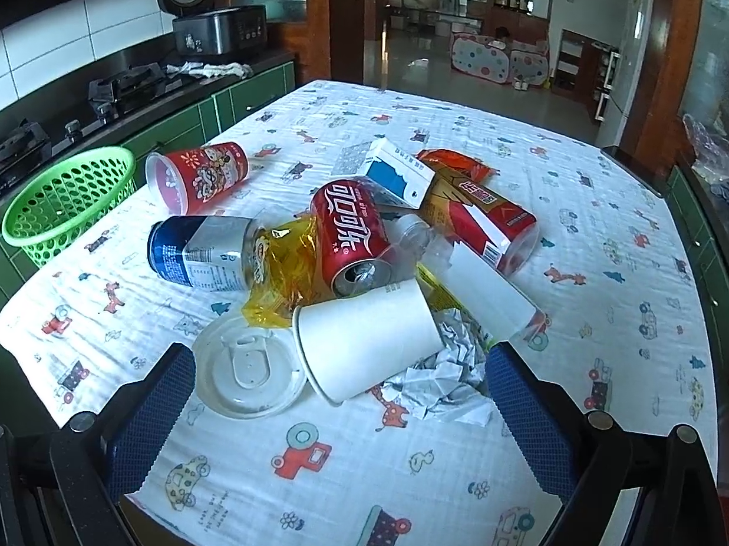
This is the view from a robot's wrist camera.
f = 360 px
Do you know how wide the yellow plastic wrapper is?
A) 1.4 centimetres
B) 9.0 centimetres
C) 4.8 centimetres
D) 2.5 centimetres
C
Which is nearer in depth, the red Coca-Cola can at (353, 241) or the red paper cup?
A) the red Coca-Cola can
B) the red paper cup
A
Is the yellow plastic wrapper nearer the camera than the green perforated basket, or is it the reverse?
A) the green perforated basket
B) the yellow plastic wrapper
B
